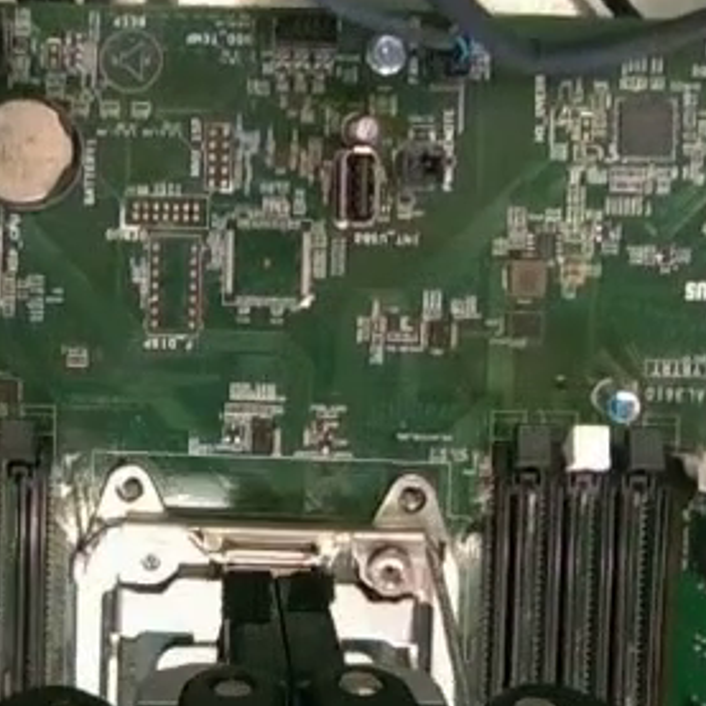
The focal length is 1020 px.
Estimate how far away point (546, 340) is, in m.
0.200
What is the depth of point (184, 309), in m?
0.201
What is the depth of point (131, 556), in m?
0.196
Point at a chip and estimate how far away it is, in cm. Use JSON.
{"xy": [646, 115], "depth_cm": 19.9}
